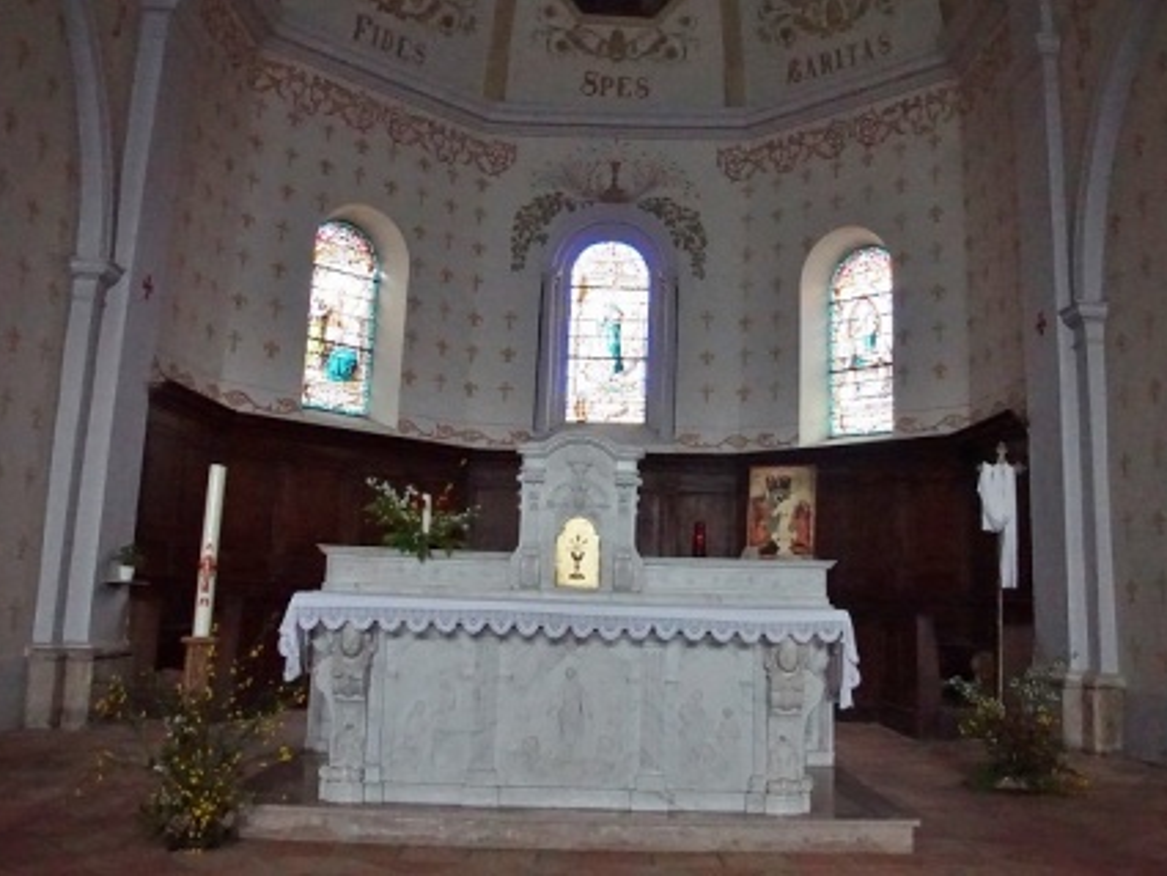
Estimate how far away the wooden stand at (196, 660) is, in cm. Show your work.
Opposite edges: (198, 636), (198, 691)
True span ≈ 37.9 cm
Span in pixels = 691 - 636 = 55 px
Focal length ≈ 1270 px
Depth = focal length × true span / span in pixels = 1270 × 37.9 / 55 = 875.1 cm
